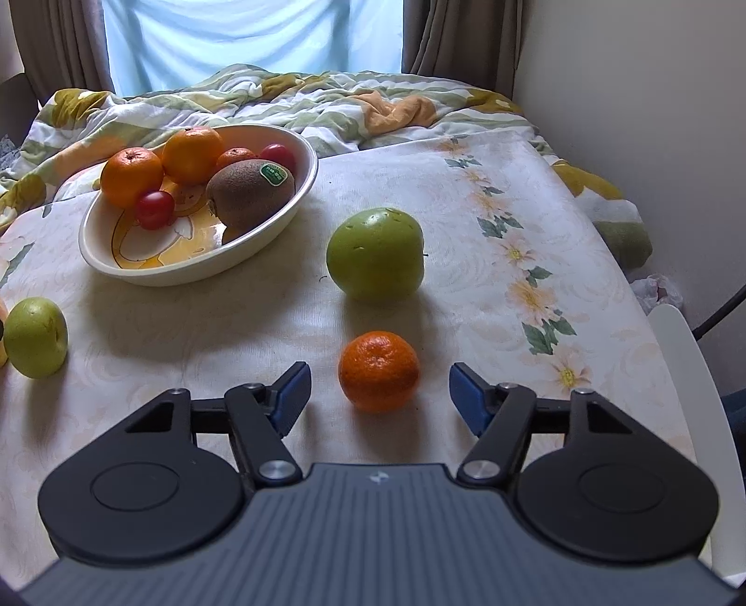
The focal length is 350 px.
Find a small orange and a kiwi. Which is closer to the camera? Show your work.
Small orange: at (379, 367), depth ≈ 14.1 cm
Kiwi: at (247, 192), depth ≈ 20.2 cm
Comparison: 14.1 < 20.2
Closer to the camera: small orange
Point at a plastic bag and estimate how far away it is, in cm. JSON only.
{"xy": [653, 291], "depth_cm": 55.0}
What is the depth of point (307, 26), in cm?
108.5
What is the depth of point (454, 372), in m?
0.127
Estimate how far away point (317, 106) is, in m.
0.794
